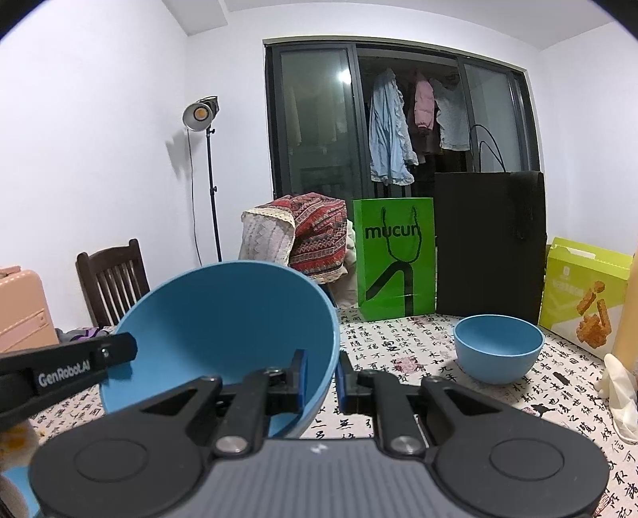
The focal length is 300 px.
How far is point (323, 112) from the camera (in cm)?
197.4
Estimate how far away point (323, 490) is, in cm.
4.4
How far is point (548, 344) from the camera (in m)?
0.47
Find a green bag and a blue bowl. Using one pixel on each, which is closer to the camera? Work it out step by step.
Green bag: pixel (393, 229), depth ≈ 63.8 cm
Blue bowl: pixel (503, 358), depth ≈ 33.2 cm
Comparison: 33.2 < 63.8
Closer to the camera: blue bowl
